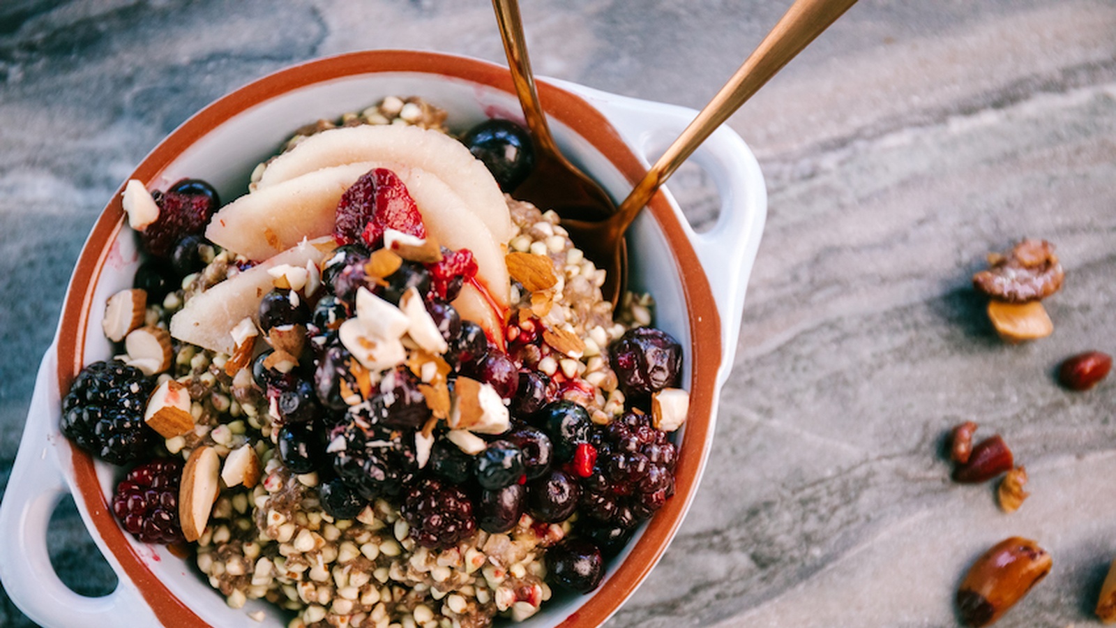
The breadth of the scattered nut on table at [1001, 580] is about 0.015 m.
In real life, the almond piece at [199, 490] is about 0.020 m long.
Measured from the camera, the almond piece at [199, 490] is 0.242 m away.
